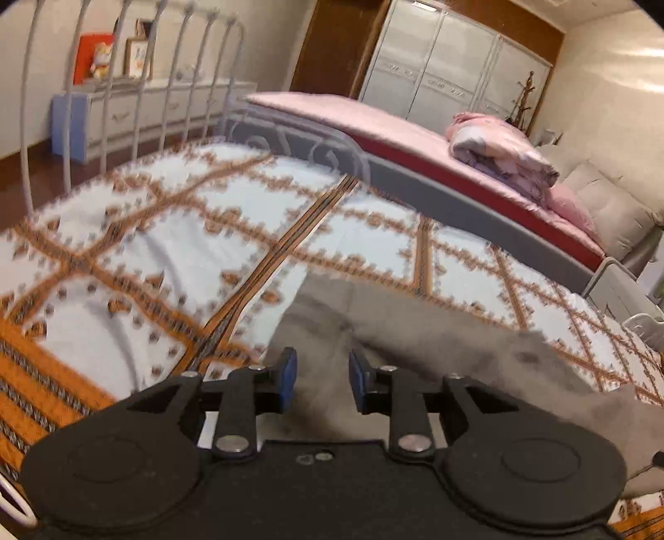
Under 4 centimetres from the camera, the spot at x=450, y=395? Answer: no
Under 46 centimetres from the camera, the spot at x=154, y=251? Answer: yes
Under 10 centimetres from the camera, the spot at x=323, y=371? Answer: no
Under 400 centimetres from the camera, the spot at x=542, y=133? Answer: yes
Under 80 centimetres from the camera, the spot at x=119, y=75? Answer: no
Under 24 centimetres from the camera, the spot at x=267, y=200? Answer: no
